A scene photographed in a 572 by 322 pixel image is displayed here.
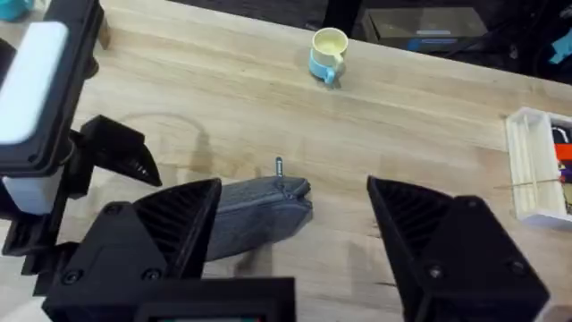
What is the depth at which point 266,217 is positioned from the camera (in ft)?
1.229

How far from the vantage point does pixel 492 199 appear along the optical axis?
0.506 metres

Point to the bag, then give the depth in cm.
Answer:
(259, 215), 37.0 cm

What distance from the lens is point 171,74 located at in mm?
534

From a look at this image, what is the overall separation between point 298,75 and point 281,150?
148 millimetres

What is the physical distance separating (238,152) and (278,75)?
0.525 feet

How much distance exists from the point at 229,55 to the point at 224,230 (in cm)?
32.9

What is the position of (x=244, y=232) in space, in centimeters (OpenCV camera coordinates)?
(-5.2, 8.6, 37.3)

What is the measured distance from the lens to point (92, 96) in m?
0.501

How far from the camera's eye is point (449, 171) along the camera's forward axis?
1.697ft

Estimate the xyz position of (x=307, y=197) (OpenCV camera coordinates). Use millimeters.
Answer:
(26, 59, 472)

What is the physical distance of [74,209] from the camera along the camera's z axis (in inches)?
16.86

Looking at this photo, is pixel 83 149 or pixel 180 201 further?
pixel 83 149

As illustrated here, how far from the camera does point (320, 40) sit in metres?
0.518

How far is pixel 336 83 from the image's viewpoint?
1.855 ft

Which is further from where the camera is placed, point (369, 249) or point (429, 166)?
point (429, 166)

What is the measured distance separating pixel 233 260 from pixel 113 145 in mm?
204

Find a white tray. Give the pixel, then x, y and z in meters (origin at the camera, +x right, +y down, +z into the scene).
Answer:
(539, 170), at (0.387, 0.021, 0.506)

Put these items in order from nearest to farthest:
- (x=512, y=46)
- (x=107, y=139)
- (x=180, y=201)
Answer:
(x=180, y=201), (x=107, y=139), (x=512, y=46)
